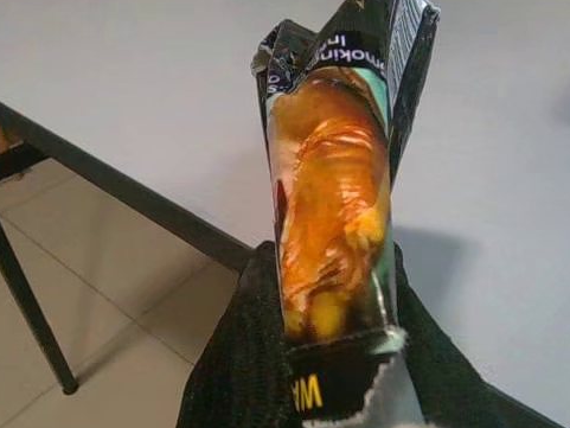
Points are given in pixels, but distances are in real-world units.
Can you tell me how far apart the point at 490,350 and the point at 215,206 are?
10.5cm

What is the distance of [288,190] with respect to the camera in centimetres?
6.8

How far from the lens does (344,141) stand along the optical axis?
68 millimetres

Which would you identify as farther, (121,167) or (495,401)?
(121,167)

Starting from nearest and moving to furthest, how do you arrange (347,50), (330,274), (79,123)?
(330,274) → (347,50) → (79,123)

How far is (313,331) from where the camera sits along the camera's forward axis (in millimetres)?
60

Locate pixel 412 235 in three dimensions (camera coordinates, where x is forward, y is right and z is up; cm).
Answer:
(17.1, 4.5, -0.8)

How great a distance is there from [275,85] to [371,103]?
2.0 cm

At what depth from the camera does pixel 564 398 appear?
0.412 ft

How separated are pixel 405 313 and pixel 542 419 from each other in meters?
0.08

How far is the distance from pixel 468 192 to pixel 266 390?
0.15 metres

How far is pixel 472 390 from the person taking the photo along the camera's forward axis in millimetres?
63

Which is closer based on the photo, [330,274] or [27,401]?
[330,274]

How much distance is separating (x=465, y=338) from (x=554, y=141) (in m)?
0.12

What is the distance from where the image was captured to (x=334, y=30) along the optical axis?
0.284ft

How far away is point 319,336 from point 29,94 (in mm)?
244

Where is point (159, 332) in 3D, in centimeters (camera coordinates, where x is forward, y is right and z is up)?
(99.8, -26.4, -24.9)

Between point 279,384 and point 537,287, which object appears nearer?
point 279,384

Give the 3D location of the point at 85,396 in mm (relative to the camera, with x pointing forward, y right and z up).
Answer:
(882, -374, -343)

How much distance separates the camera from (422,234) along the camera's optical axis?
17.1 centimetres

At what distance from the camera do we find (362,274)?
5.9 cm

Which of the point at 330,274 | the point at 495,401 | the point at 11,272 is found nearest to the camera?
the point at 330,274

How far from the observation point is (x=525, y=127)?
0.23m
